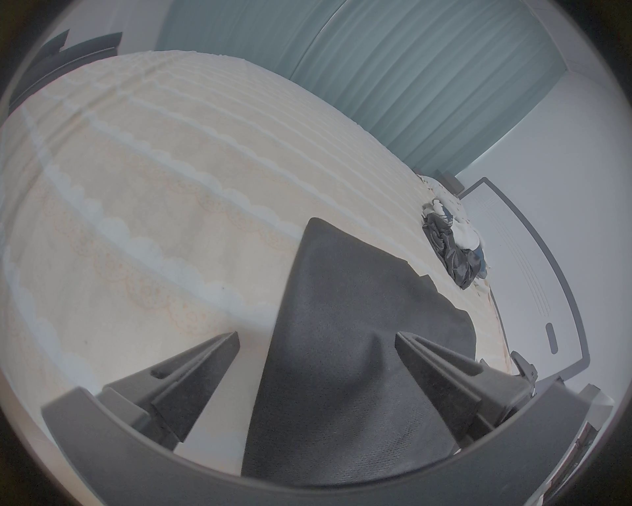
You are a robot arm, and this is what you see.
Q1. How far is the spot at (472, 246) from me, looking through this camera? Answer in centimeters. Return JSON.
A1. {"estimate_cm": 38.9}

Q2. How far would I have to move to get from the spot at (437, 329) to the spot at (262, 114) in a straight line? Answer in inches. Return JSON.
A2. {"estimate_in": 16.9}

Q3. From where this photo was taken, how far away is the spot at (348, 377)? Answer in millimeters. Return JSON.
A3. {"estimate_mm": 87}

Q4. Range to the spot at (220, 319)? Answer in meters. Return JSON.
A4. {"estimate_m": 0.082}

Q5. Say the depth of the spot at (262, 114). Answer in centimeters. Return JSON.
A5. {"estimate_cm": 25.1}

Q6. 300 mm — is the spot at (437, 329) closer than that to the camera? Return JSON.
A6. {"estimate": true}

